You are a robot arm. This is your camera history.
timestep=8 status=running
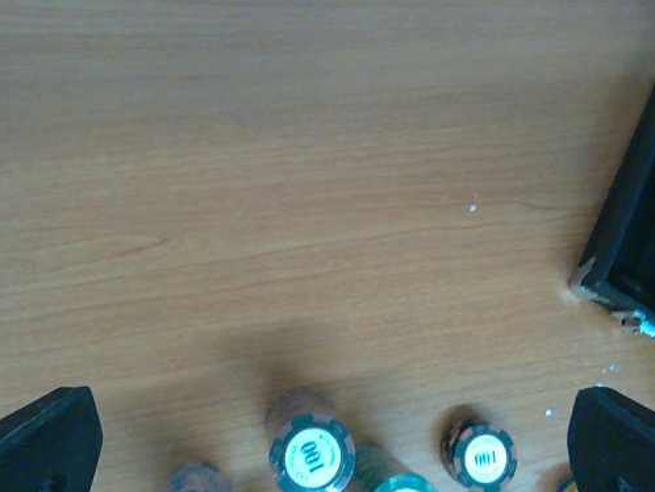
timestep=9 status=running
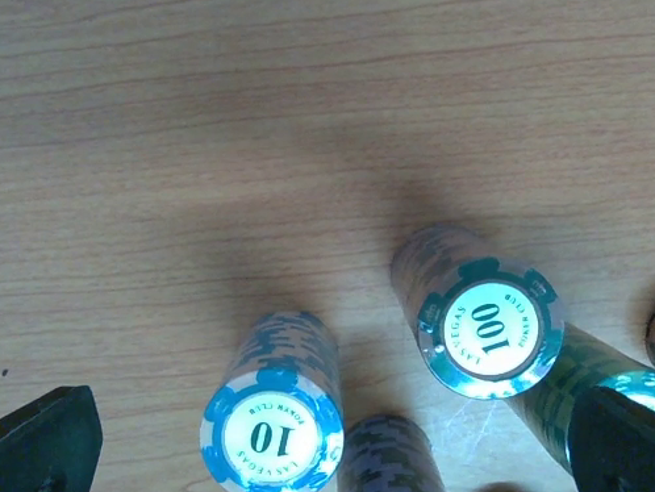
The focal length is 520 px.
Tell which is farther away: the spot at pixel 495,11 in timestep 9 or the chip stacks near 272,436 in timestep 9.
The spot at pixel 495,11 in timestep 9.
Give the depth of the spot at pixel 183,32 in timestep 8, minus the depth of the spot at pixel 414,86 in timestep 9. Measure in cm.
13.4 centimetres.
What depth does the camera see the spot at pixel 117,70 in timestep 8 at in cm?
Around 32.0 centimetres.
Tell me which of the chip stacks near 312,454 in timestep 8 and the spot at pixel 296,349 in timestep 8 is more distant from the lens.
The spot at pixel 296,349 in timestep 8.
